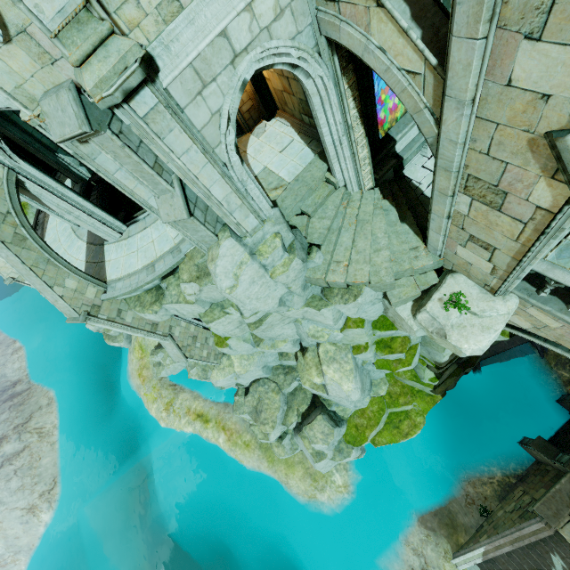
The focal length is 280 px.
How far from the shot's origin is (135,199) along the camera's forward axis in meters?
7.25

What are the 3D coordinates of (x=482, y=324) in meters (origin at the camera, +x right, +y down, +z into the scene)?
(5.93, 1.19, 8.57)

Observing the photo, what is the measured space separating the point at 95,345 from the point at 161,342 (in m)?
28.1

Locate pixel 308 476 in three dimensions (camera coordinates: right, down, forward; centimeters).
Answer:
(166, 1344, 2005)

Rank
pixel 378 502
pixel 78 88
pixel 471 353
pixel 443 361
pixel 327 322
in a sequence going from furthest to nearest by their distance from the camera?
pixel 378 502 > pixel 443 361 > pixel 327 322 > pixel 471 353 > pixel 78 88

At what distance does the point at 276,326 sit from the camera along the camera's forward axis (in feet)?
44.1

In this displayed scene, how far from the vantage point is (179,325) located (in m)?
16.6

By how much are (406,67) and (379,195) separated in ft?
18.1

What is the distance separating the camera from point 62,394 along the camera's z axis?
33188 mm

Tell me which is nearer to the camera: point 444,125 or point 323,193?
point 444,125

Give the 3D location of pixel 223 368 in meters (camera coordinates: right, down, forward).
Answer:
(-4.31, 5.80, 19.86)

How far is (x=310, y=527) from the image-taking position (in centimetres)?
1952

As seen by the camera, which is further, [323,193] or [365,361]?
[365,361]

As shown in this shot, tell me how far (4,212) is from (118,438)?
29.9 meters

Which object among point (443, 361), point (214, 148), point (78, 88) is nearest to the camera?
point (78, 88)

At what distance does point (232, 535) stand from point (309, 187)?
89.1ft

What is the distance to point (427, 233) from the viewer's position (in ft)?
29.4

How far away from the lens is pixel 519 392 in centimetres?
1811

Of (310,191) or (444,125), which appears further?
(310,191)

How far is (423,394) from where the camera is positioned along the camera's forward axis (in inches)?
680

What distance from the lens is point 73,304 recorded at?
37.2 feet

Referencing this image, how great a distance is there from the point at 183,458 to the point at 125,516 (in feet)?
35.0

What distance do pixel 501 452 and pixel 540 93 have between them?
820 inches
